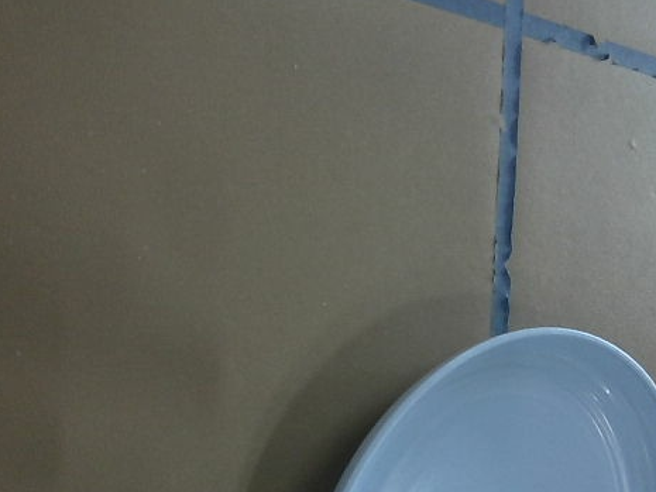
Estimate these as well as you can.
the depth at the spot at [576, 324]?
0.289 m
Can you tell how far the spot at [105, 488] is from the camera?
0.198 m
Give me the range from the camera to the spot at [335, 182].
0.234 m
Could you estimate how much farther the spot at [394, 116] is from the camera than the spot at [192, 271]?
0.036 m
what depth is the spot at [185, 406] at
0.209 m
Please report the distance between the lens and the spot at [175, 401].
0.208 m
